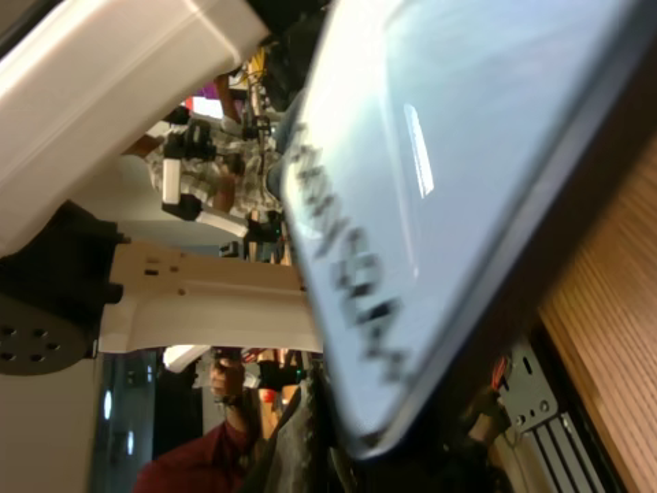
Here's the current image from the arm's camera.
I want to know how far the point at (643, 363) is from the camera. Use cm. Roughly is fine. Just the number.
30
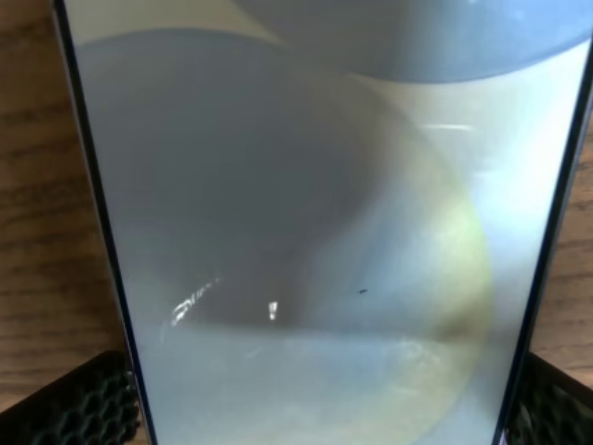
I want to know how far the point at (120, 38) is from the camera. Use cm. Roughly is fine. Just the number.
6
